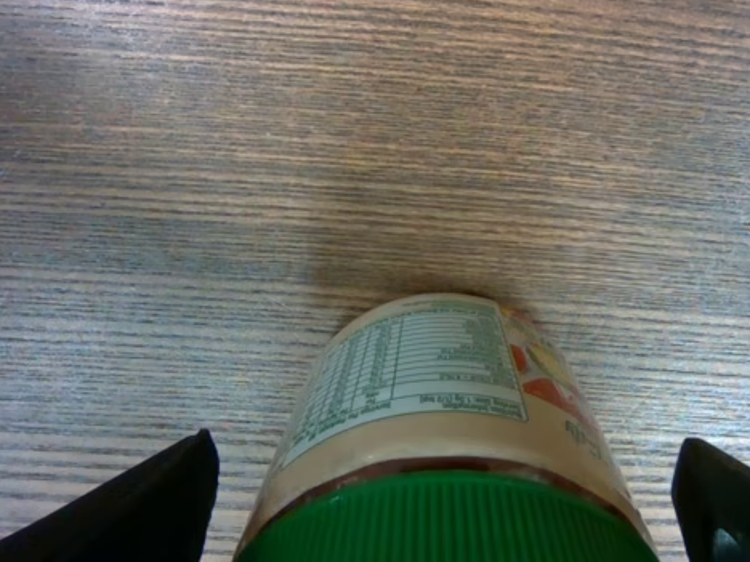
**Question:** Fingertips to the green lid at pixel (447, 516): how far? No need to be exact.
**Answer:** 0.04 meters

